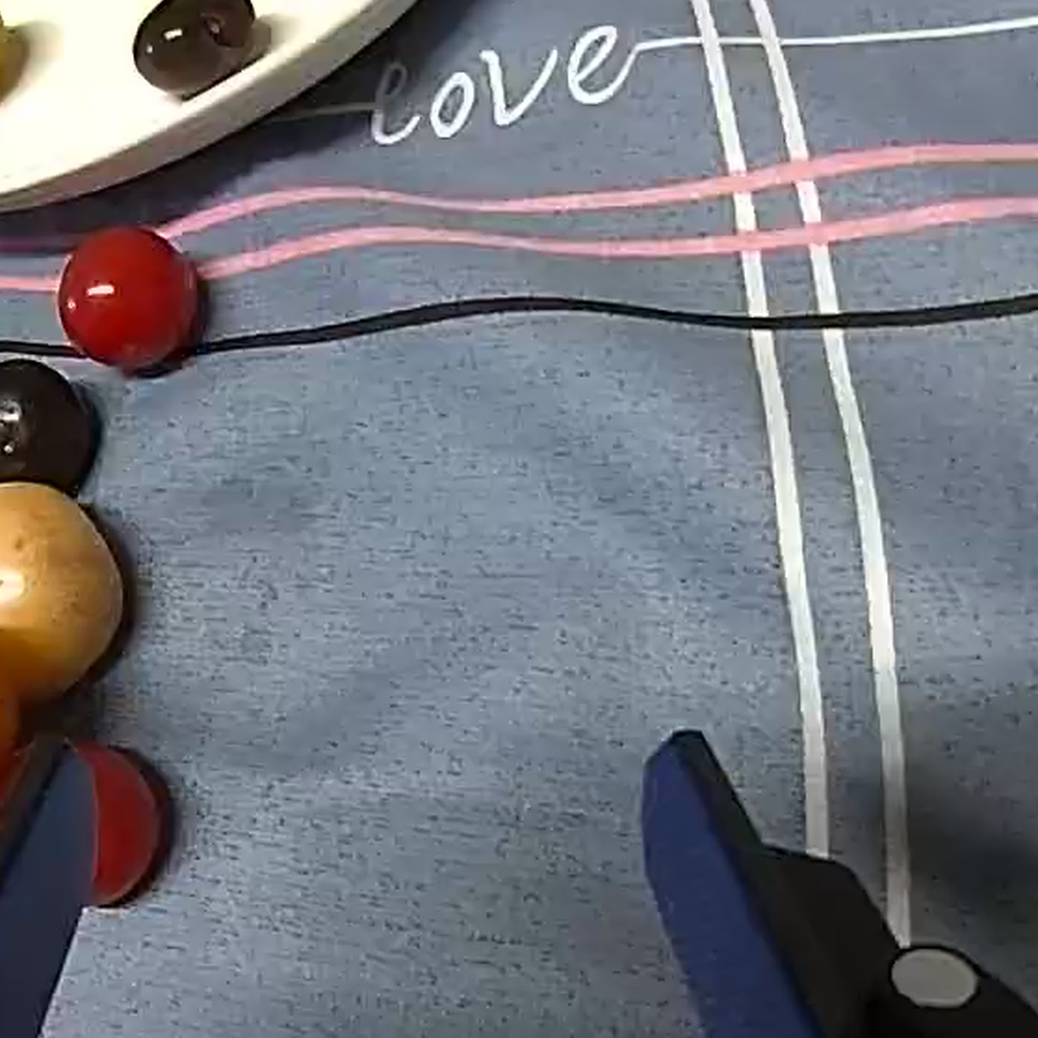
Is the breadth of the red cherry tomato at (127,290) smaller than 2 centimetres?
No.
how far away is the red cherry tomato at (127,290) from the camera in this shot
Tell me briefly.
The range from the camera to the red cherry tomato at (127,290) is 23.8 centimetres.
